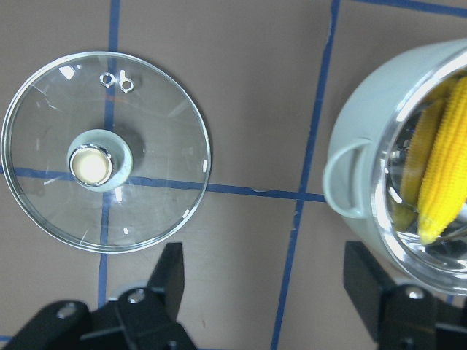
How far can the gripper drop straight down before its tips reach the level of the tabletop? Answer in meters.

About 0.261 m

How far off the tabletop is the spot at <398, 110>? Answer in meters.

About 0.135 m

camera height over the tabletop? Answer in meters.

About 0.406 m

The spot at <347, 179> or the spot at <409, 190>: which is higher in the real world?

The spot at <347, 179>

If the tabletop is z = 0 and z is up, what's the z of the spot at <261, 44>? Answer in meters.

About 0.000 m

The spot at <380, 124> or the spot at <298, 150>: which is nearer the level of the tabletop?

The spot at <298, 150>

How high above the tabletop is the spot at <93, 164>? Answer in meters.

About 0.062 m

